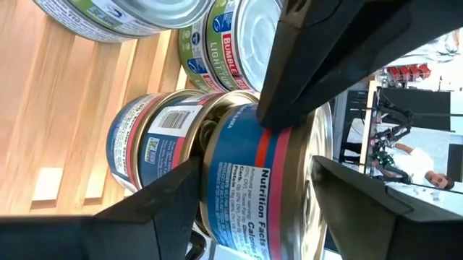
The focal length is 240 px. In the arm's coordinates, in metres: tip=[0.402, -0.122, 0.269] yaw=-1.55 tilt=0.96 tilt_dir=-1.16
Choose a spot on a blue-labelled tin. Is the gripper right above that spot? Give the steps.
Blue-labelled tin: pixel (145, 145)
Where the gripper would land: (130, 151)
Error right in the picture ≈ -0.018 m, ignoring height (the point only appears right of the landing spot because of the viewpoint)
Error up in the picture ≈ 0.009 m
Picture right, in the arm's axes = (cos(yaw), sin(yaw)) = (cos(-1.55), sin(-1.55)) = (0.021, -1.000)
Picture up, in the arm's axes = (-sin(yaw), cos(yaw)) = (1.000, 0.021)
Move = error right × picture right + error up × picture up = -0.018 × (0.021, -1.000) + 0.009 × (1.000, 0.021) = (0.009, 0.018) m
New position = tip + move = (0.402, -0.122) + (0.009, 0.018) = (0.411, -0.104) m
Distance to move = √(0.009² + 0.018²) = 0.02012 m
Lined up (within 0.02 m)? 0.02012 ≥ 0.02, so no
